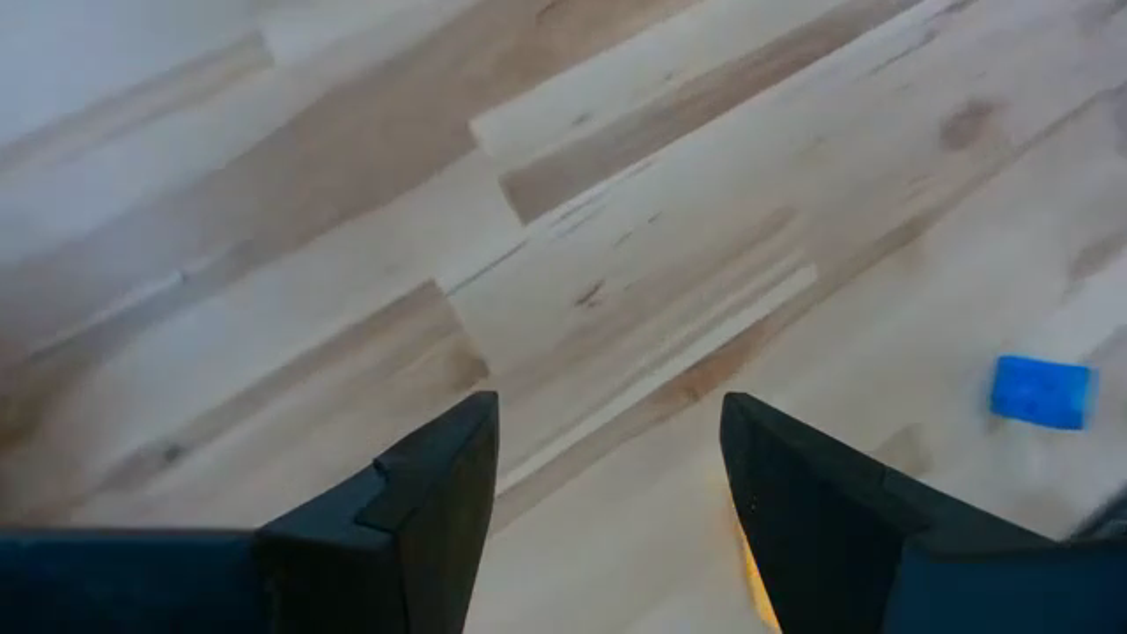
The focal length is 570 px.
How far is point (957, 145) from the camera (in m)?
0.277
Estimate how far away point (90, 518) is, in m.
0.188
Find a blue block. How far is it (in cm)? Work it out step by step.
Location: (1038, 391)
Opposite edges: (1038, 425), (1048, 361)
Span in pixels = sqrt((1048 - 1038)^2 + (425 - 361)^2) = 65 px
Physical span: about 3.3 cm
Distance = focal length * physical span / span in pixels = 570 * 3.3 / 65 = 28.9 cm
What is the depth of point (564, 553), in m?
0.239
